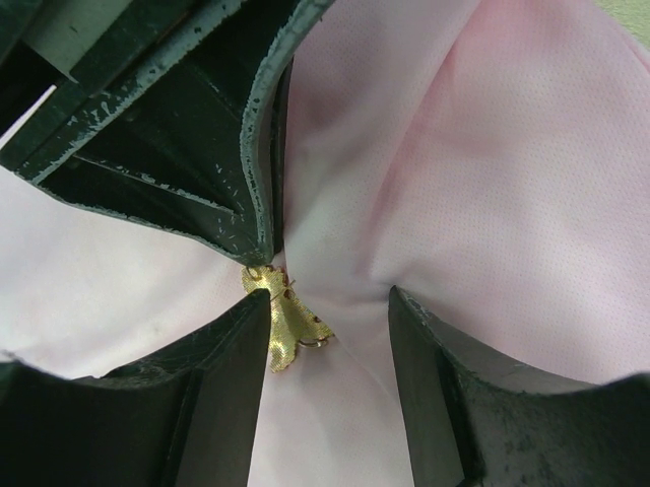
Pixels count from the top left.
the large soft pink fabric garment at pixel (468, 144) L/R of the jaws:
right
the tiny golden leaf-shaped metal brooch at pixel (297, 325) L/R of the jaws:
left
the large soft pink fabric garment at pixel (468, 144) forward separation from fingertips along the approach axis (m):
0.033
